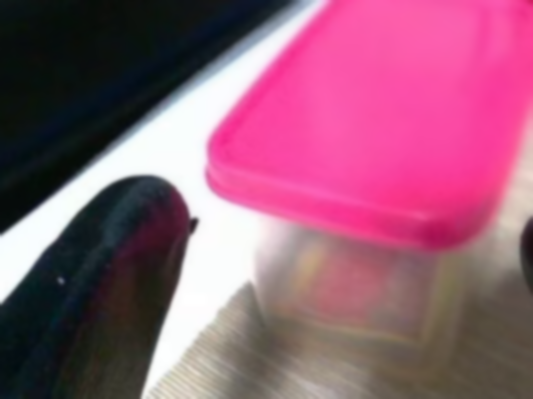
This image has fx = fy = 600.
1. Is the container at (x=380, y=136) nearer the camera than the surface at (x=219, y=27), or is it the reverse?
container at (x=380, y=136)
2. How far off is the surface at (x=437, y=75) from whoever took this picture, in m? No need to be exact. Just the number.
0.14
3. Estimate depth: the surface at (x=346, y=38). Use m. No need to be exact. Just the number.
0.16
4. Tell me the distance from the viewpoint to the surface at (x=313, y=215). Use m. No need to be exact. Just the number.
0.12
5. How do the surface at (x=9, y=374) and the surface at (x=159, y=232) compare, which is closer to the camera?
surface at (x=9, y=374)
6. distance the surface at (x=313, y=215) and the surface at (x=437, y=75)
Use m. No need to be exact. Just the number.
0.05
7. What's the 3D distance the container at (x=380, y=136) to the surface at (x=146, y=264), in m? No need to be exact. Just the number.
0.06
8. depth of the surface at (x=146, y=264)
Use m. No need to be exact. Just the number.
0.08
